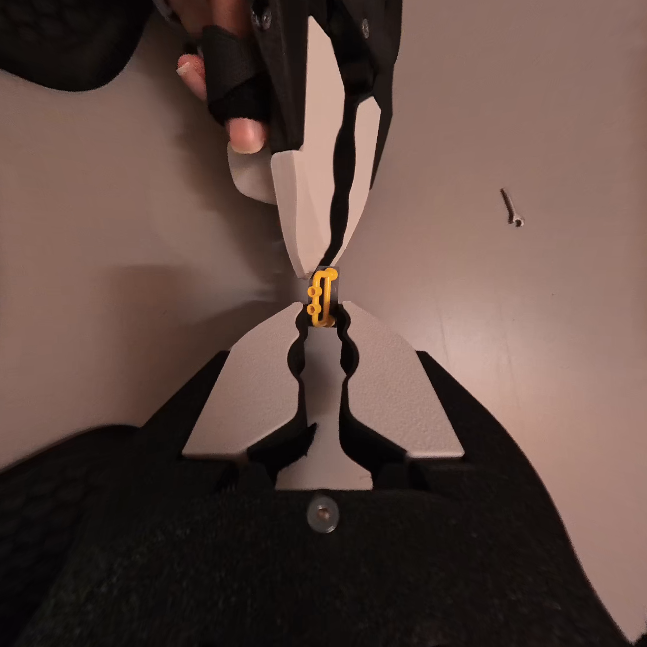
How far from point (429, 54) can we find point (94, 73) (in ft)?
0.766

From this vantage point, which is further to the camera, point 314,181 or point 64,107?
point 64,107

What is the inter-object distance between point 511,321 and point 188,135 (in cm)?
26.6

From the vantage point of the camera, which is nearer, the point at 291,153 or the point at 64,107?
the point at 291,153

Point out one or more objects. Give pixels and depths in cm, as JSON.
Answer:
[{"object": "pale table", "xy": [490, 315], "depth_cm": 19.4}, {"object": "grey plate", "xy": [336, 285], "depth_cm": 14.2}]

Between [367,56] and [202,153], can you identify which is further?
[202,153]

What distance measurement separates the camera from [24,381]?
19.0cm

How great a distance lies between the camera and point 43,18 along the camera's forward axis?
0.567 feet

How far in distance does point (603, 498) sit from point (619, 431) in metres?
0.049

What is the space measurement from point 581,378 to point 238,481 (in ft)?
0.803

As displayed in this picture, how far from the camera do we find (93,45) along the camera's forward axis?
17.7 centimetres

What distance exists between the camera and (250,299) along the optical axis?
193 mm

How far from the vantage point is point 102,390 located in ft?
0.627

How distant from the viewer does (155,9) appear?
193mm

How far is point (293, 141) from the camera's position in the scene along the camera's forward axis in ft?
0.325

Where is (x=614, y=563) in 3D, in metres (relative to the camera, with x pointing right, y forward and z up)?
(0.208, 0.194, -0.171)

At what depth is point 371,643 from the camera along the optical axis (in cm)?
3.7

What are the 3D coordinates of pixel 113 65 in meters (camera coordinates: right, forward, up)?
(-0.145, 0.187, 0.178)
